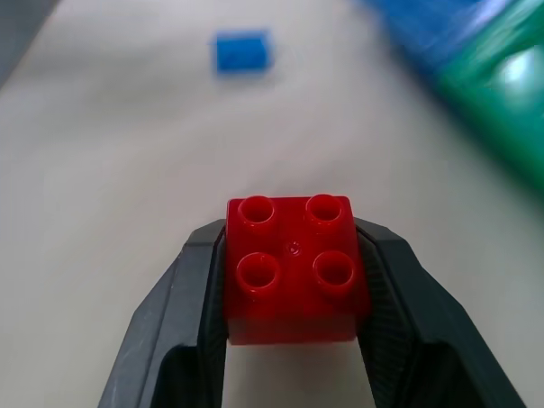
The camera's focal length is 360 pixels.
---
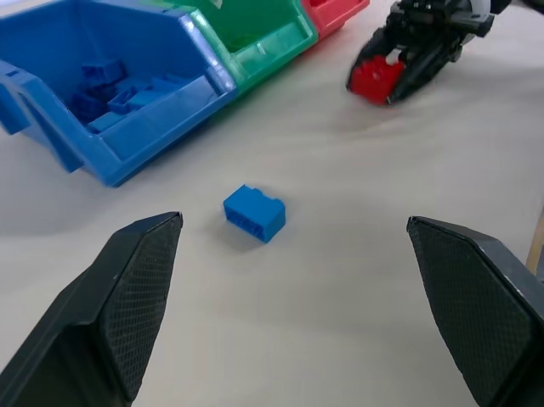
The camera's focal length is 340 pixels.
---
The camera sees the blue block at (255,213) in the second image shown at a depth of 19 cm.
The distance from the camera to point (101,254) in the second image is 7 cm.
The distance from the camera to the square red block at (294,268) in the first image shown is 8 cm.
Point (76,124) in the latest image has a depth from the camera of 20 cm.
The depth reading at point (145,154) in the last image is 21 cm.
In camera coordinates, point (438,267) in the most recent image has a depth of 8 cm.
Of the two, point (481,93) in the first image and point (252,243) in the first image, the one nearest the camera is point (252,243) in the first image.
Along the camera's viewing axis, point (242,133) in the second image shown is 27 cm out.
